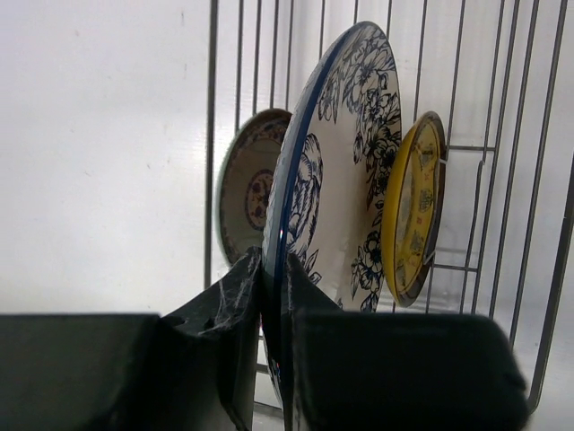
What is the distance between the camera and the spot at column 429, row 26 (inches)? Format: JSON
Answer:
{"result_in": 12.6}
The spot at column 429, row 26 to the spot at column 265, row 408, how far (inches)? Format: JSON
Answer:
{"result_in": 17.2}
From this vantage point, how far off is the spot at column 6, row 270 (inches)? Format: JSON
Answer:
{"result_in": 19.4}
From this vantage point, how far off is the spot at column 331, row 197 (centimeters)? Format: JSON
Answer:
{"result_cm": 18.3}
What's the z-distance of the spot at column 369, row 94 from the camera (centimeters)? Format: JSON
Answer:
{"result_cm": 19.8}
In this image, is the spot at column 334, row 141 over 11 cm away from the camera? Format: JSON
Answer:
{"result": true}
